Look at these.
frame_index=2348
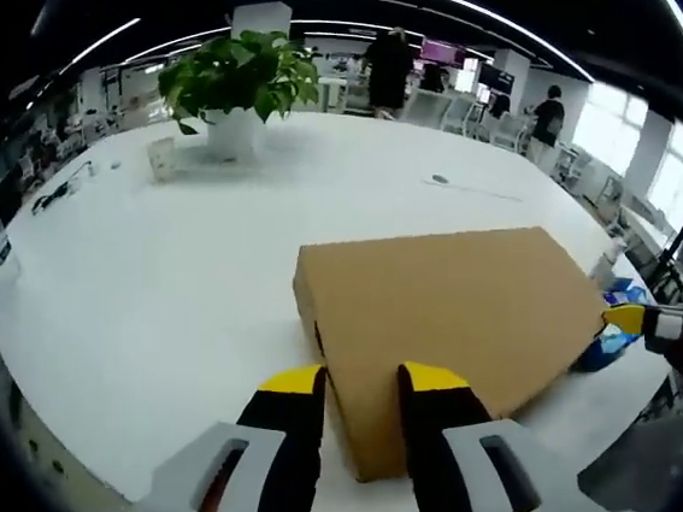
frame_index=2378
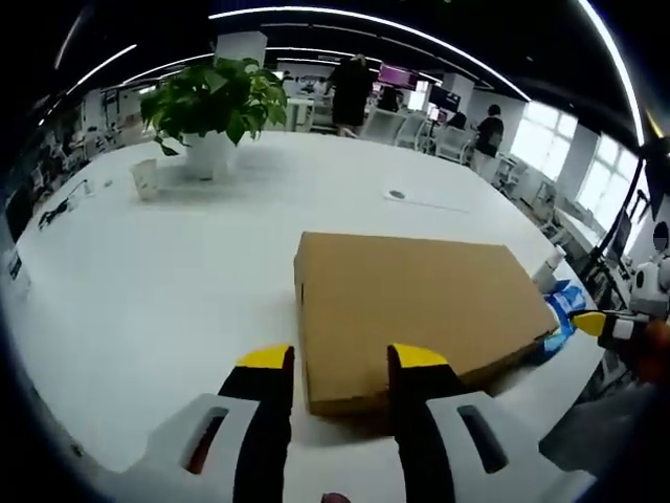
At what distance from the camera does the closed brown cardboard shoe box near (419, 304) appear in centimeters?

15.9

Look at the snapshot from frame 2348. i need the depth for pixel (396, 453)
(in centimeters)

8.8

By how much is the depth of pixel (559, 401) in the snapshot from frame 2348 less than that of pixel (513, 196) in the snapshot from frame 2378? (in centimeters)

340.1

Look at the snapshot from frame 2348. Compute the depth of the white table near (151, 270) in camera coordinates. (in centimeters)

26.4

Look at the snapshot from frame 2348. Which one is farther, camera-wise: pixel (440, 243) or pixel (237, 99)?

pixel (237, 99)

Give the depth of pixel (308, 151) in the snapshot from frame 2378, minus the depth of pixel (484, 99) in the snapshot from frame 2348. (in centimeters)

-217.4

